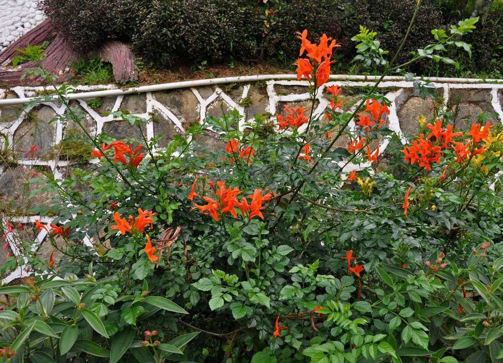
Operator: How much does the flower cluster @ (444,143) measure along its longest side in inches? Just the number.
Robot: 9
Operator: How much does the stone block @ (35,133) measure along its longest side in inches? Just the number.
Robot: 12
Operator: How much does the green leaf @ (164,304) measure along its longest side in inches? Just the number.
Robot: 4
Operator: How much does the orange tubular flower @ (406,202) measure along its longest side in inches? Just the number.
Robot: 3
